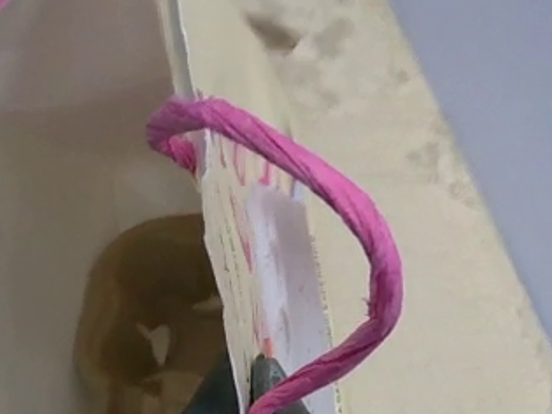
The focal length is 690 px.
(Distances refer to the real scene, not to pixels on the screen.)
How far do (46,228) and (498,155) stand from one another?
0.377 metres

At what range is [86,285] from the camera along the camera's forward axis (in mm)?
359

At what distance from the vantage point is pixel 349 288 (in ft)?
1.669

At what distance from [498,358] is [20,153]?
39.9 cm

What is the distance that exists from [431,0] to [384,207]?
0.178 m

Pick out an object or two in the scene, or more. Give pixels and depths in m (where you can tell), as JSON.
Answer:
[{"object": "brown pulp cup carrier", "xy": [135, 321], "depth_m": 0.349}, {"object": "pink handle", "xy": [386, 272]}]

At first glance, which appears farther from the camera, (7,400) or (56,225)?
(56,225)

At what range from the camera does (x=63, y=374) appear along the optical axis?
1.135 ft

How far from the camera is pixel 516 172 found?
571 millimetres

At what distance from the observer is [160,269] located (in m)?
0.345

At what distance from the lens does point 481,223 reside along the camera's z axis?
0.592m

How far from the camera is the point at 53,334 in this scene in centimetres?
35.2

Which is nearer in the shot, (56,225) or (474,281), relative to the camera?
(56,225)

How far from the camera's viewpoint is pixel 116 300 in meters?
0.348

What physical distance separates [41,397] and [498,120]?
412 mm

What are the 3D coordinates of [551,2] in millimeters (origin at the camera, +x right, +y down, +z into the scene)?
(194, -143, 510)

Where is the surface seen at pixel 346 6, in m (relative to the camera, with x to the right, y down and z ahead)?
(0.058, -0.165, 0.596)

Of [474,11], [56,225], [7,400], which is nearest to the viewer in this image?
[7,400]
